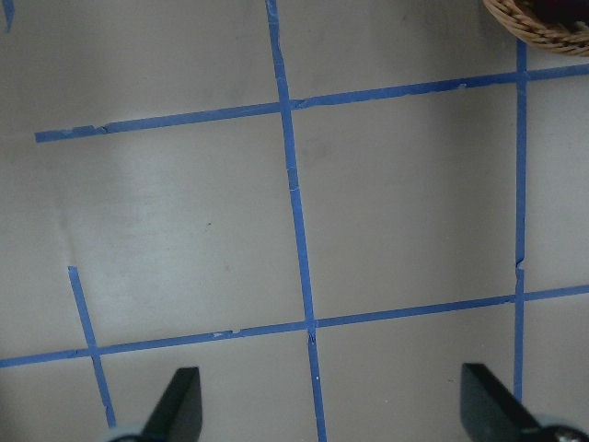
**Question:** Estimate how far the point at (x=59, y=27) lies from the point at (x=179, y=428) in the physical scene. (in centimeters)
**Answer:** ~41.3cm

**Question:** Is the point at (x=64, y=226) set back farther from the camera than the point at (x=179, y=428)? Return a boolean.
**Answer:** true

**Question:** How far into the scene is the point at (x=539, y=402), counting from the camera? (in centimeters)
**Answer:** ~51.9cm

**Question:** Estimate depth: the point at (x=59, y=27). (in centimeters)
**Answer:** ~39.8cm

**Question:** Tell me the distance between the point at (x=64, y=226) and the point at (x=340, y=139). (in centimeters)
**Answer:** ~29.9cm

**Question:** The point at (x=297, y=31) — depth? (in centimeters)
**Answer:** ~40.6cm

**Question:** Are the camera and the point at (x=340, y=139) separated by more than 20cm? Return a boolean.
**Answer:** true

**Question:** How long would a straight line from the point at (x=342, y=233) to the point at (x=297, y=31) be? (in centimeters)
**Answer:** ~20.5cm

